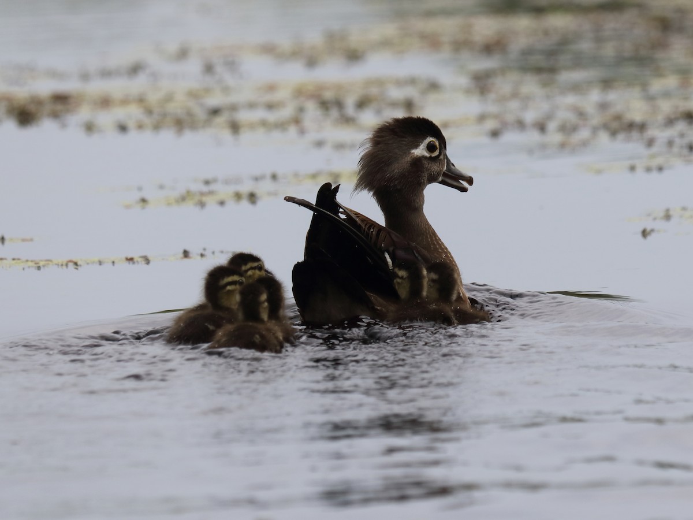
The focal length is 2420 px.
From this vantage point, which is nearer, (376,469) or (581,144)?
(376,469)

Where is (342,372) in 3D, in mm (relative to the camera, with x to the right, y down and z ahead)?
(-24, 613, 13117)

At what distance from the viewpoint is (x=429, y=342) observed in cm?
1443

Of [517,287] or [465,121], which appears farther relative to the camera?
[465,121]

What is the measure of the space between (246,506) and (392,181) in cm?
756

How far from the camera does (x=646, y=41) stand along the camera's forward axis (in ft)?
162

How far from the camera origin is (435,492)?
31.9 ft

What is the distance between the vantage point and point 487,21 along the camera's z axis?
5922 cm

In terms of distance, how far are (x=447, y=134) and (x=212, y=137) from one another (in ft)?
12.3

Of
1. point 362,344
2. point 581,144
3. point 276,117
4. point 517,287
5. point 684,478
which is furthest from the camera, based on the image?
point 276,117

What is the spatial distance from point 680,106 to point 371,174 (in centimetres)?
1918

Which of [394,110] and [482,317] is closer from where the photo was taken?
[482,317]

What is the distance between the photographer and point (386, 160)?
1691 centimetres

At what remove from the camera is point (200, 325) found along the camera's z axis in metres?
14.9

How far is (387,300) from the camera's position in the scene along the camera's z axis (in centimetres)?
1590

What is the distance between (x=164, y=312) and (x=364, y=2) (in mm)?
58530

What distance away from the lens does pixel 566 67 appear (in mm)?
45125

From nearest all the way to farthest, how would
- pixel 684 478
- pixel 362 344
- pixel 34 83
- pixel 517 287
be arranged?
pixel 684 478, pixel 362 344, pixel 517 287, pixel 34 83

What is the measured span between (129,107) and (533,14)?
2497 centimetres

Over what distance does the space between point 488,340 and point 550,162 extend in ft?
47.7

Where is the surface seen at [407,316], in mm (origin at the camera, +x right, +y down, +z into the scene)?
(386, 357, 15320)

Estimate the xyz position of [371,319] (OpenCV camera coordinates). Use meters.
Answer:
(0.16, 0.38, 15.45)

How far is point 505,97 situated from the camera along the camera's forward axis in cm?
3884
